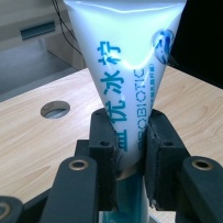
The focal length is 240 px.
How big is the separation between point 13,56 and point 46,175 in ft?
6.22

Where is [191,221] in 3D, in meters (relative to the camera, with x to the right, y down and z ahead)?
(0.023, 0.032, 0.070)

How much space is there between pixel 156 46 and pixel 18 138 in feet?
1.00

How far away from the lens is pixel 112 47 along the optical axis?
0.266 ft

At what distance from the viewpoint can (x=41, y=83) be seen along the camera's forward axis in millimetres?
1606

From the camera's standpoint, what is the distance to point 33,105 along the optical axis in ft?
1.32

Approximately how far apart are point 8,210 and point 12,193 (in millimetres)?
241

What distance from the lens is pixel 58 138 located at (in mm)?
338

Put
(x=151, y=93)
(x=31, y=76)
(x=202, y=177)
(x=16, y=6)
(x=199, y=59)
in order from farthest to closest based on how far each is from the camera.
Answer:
(x=31, y=76), (x=199, y=59), (x=16, y=6), (x=151, y=93), (x=202, y=177)

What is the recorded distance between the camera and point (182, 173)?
0.240 ft

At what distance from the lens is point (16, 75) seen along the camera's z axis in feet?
5.57

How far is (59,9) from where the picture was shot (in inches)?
54.85

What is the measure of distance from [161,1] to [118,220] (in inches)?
3.29

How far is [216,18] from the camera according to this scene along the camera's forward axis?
1.21 meters

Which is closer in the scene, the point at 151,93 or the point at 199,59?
the point at 151,93

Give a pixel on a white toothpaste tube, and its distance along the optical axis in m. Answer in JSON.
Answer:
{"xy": [128, 53], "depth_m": 0.082}

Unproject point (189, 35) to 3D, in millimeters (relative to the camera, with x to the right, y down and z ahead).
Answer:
(451, -440, 1403)

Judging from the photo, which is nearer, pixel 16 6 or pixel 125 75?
pixel 125 75
